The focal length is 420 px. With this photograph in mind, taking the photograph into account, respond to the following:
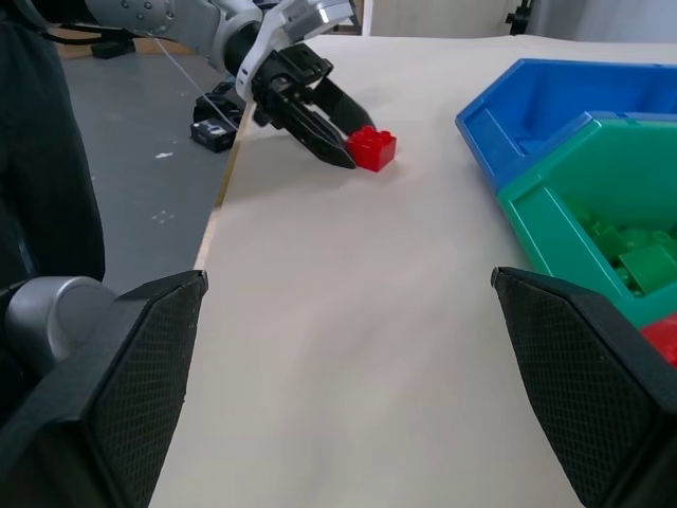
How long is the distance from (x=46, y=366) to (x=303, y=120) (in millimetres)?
272

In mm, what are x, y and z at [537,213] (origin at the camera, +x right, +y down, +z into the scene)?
(109, -20, 222)

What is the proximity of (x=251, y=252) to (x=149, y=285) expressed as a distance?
17.0cm

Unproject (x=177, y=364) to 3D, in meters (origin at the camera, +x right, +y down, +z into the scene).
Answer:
(-0.030, 0.022, 0.081)

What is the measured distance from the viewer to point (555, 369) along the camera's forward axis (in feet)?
0.25

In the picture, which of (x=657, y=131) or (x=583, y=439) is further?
(x=657, y=131)

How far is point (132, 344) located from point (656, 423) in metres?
0.08

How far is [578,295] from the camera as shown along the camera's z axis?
0.07 meters

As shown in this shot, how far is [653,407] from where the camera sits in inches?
2.20

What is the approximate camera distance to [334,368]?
189 millimetres

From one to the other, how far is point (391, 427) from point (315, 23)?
10.55 inches

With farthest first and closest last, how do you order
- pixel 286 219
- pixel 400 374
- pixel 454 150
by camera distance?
pixel 454 150, pixel 286 219, pixel 400 374

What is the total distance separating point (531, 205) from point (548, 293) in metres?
0.17

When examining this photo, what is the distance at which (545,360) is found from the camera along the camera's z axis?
7.9cm

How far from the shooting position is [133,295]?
3.01 inches

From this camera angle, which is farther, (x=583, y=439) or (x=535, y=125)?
(x=535, y=125)

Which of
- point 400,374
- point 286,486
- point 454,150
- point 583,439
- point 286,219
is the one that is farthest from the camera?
point 454,150

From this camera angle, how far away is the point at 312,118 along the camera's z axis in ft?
1.05

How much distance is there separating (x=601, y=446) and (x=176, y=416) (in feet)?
0.24

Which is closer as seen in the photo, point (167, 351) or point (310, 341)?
point (167, 351)

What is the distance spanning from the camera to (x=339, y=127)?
36.8cm

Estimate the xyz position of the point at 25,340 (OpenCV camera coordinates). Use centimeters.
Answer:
(-23.1, 6.7, 31.1)

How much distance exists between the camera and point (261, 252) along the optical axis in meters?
0.25
